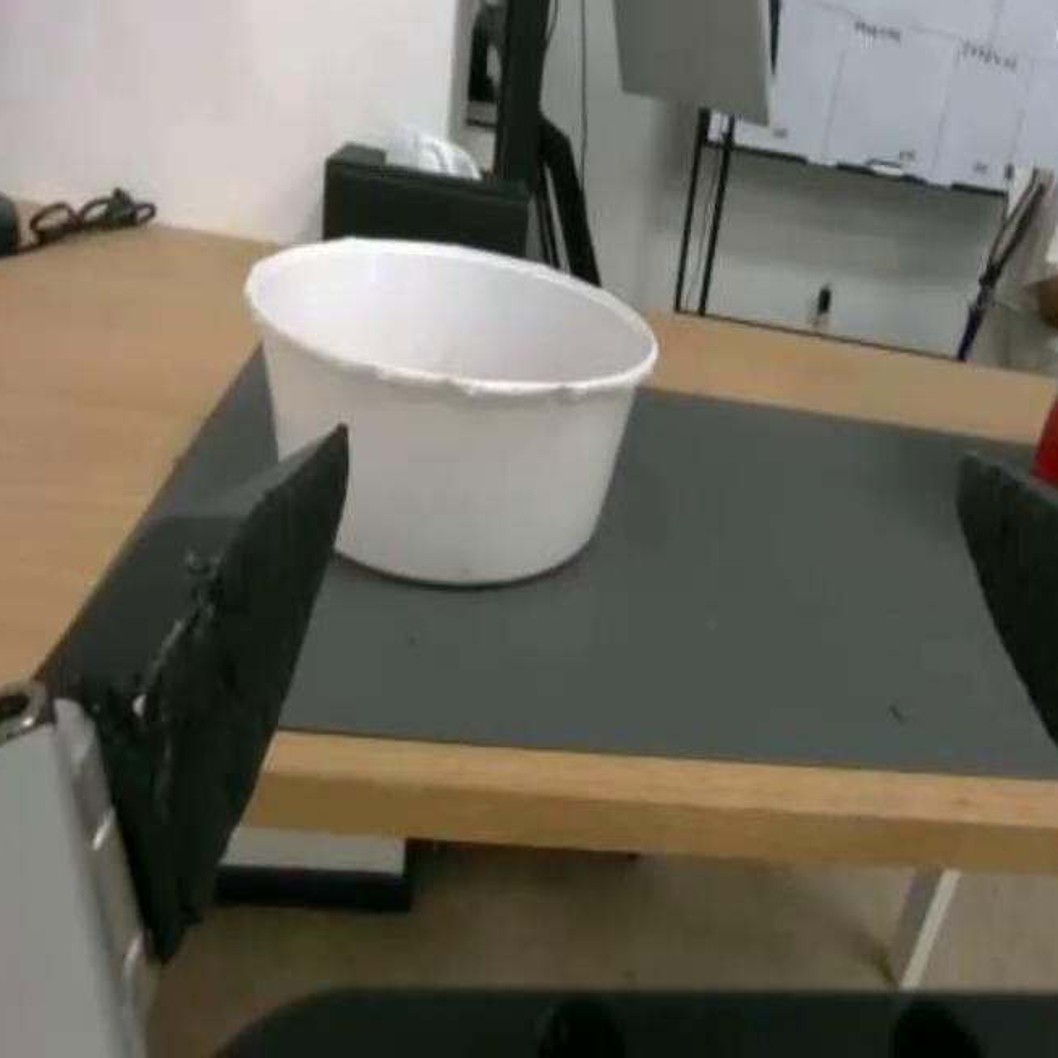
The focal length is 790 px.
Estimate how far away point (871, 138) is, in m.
3.034
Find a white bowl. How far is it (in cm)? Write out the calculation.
Pixel: (516, 440)
Endpoints: (269, 382), (619, 447)
Apparent size = sqrt((619 - 269)**2 + (447 - 382)**2) = 356 px
Physical size ~ 17.9 cm
Depth = focal length * physical size / apparent size = 790 * 17.9 / 356 = 39.7 cm
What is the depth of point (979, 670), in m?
0.430
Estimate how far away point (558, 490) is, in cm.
40.1
